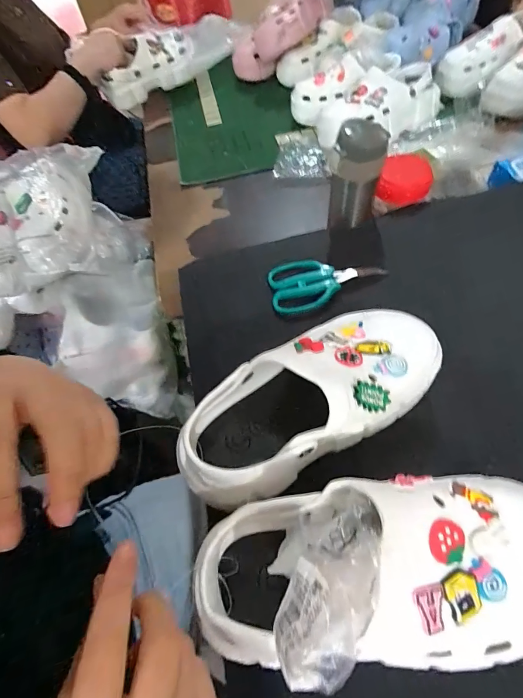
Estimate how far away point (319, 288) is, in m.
0.455
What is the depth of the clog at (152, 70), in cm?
94.2
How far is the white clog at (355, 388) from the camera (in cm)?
32.0
